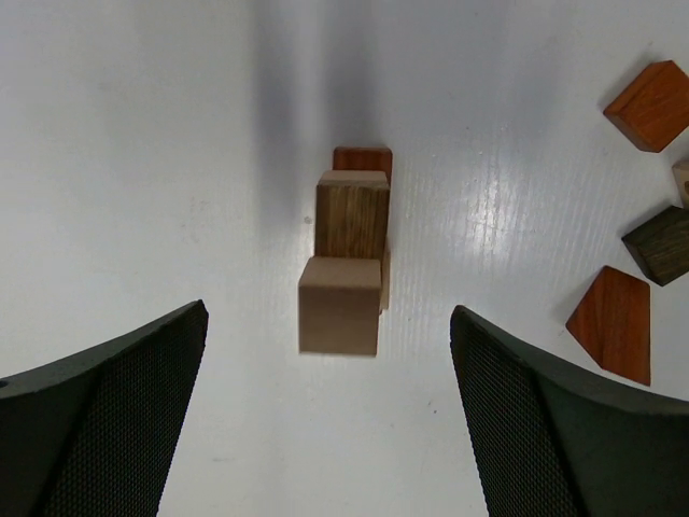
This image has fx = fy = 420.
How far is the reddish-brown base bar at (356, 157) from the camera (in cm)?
20.6
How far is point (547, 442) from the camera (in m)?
0.08
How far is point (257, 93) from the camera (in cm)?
21.3
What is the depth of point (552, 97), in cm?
20.5
